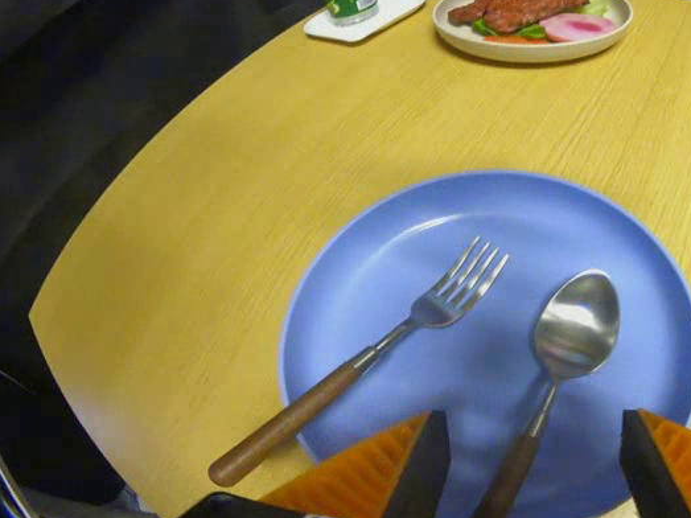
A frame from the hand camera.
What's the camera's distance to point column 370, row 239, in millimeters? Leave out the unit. 249
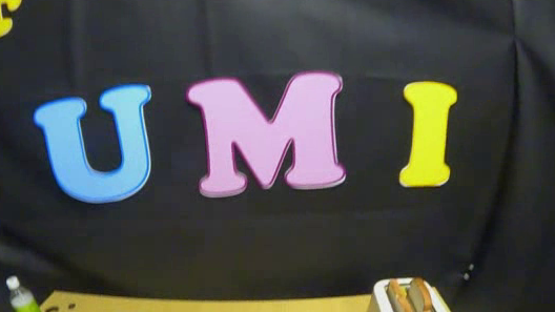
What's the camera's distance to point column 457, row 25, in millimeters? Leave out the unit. 804
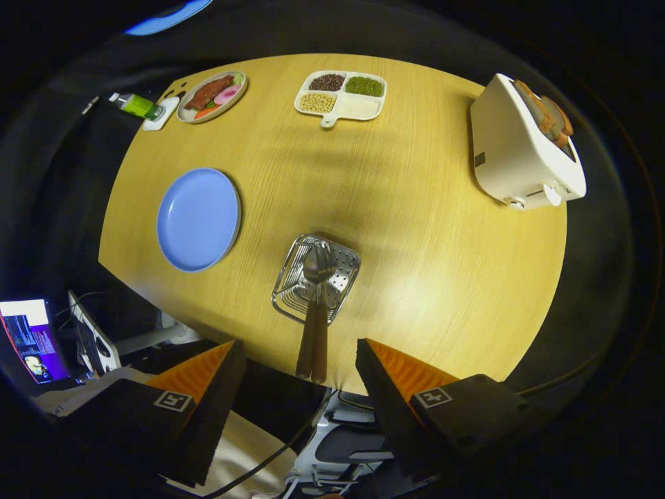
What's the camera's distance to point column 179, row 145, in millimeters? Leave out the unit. 390
